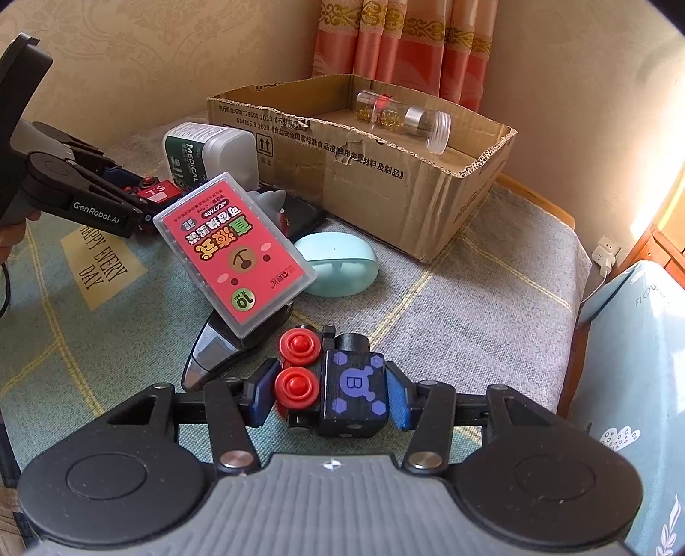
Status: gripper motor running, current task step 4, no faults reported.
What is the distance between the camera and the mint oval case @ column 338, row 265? 194 mm
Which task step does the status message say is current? The current task step is 4.
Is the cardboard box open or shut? The cardboard box is open at the top.
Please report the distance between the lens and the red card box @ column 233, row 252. 164 mm
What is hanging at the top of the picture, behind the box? It is a red or pink curtain with gold patterned bands.
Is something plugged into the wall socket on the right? Yes, a white plug with a cord is in the wall socket.
